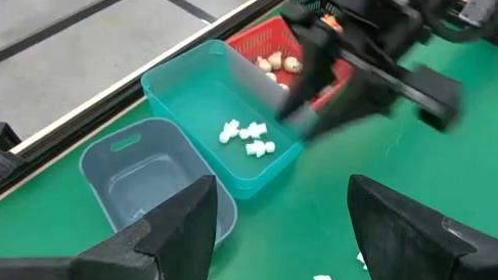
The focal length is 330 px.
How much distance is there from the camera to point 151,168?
0.385 metres

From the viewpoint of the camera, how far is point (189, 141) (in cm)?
34.6

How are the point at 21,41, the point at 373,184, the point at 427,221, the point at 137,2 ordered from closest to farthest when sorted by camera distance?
the point at 427,221 → the point at 373,184 → the point at 21,41 → the point at 137,2

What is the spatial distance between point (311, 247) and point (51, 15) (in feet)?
6.620

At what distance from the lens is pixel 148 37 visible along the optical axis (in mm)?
1785

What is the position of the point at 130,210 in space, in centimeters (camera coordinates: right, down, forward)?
(-12.6, 7.6, 35.5)

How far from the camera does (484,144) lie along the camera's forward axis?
1.556 feet

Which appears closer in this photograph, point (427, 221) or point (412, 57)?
point (427, 221)

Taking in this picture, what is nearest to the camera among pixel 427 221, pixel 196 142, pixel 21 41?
pixel 427 221

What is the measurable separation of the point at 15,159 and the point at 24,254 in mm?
99

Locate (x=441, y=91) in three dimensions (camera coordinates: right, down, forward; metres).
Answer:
(0.129, -0.033, 0.220)

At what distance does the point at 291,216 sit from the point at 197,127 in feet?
0.528

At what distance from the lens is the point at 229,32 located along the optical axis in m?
0.529

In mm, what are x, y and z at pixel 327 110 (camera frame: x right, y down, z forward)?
(64, -24, 267)

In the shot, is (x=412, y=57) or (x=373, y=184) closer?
(x=373, y=184)

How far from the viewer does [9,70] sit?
1541mm

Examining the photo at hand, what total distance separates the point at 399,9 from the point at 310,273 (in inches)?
10.19

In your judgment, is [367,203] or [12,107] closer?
[367,203]

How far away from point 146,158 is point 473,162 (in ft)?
1.425

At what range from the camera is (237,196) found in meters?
0.362

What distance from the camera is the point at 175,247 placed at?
0.223 feet

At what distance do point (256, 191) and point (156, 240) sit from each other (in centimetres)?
31.6

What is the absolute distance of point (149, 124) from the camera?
35.9cm
